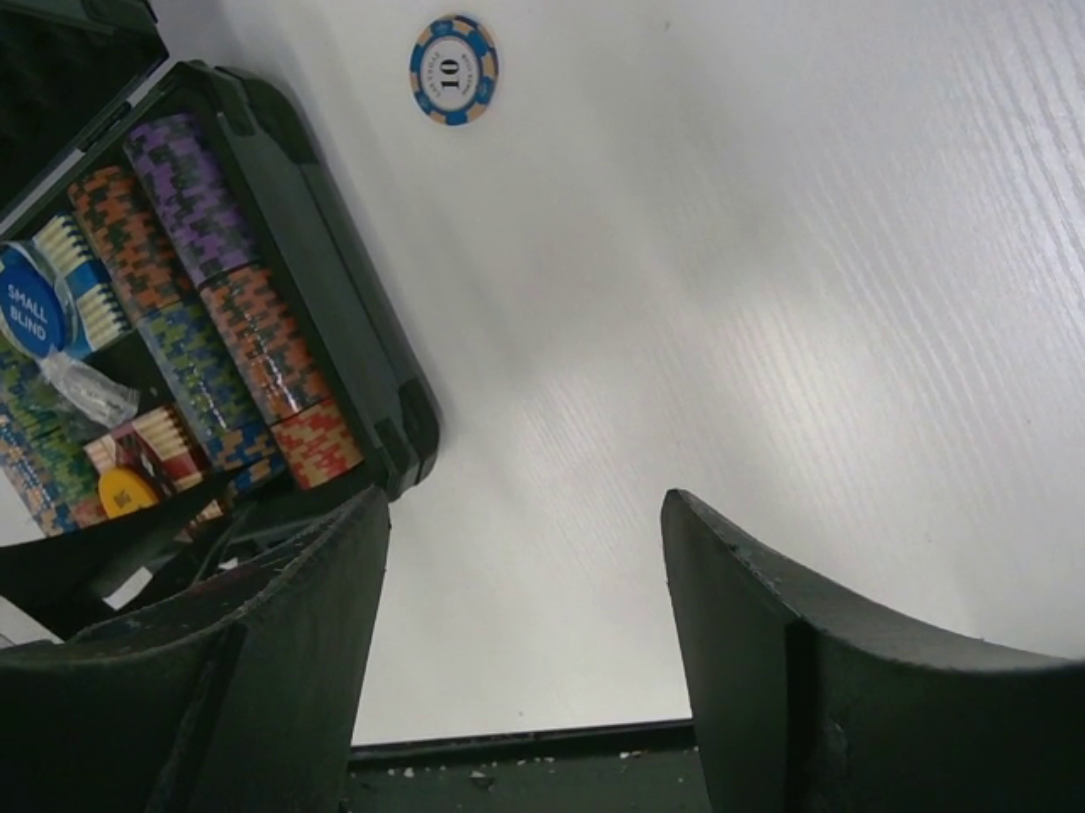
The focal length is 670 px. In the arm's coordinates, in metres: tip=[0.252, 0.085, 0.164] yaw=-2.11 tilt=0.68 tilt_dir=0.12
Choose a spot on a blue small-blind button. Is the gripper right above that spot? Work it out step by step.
Blue small-blind button: at (27, 307)
Where the gripper would land: (689, 349)
Gap right in the image ≈ -0.325 m
Gap up in the image ≈ 0.001 m
Image right, in the arm's axes = (cos(yaw), sin(yaw)) = (cos(-2.11), sin(-2.11)) = (-0.513, -0.858)
Image up, in the arm's axes = (-sin(yaw), cos(yaw)) = (0.858, -0.513)
Move = gap right * image right + gap up * image up = -0.325 * (-0.513, -0.858) + 0.001 * (0.858, -0.513) = (0.168, 0.278) m
Goal = tip + move = (0.252, 0.085) + (0.168, 0.278) = (0.420, 0.363) m
Length of the move = sqrt(0.168^2 + 0.278^2) = 0.325 m
Lined up (within 0.02 m)? 0.325 >= 0.02, so no
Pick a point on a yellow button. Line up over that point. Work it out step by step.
Yellow button: at (127, 493)
Where the gripper would land: (689, 349)
Gap right in the image ≈ -0.283 m
Gap up in the image ≈ -0.099 m
Image right, in the arm's axes = (cos(yaw), sin(yaw)) = (cos(-2.11), sin(-2.11)) = (-0.513, -0.858)
Image up, in the arm's axes = (-sin(yaw), cos(yaw)) = (0.858, -0.513)
Move = gap right * image right + gap up * image up = -0.283 * (-0.513, -0.858) + (-0.099) * (0.858, -0.513) = (0.060, 0.294) m
Goal = tip + move = (0.252, 0.085) + (0.060, 0.294) = (0.312, 0.379) m
Length of the move = sqrt(0.060^2 + 0.294^2) = 0.300 m
Lined up already (within 0.02 m)? 0.300 >= 0.02, so no
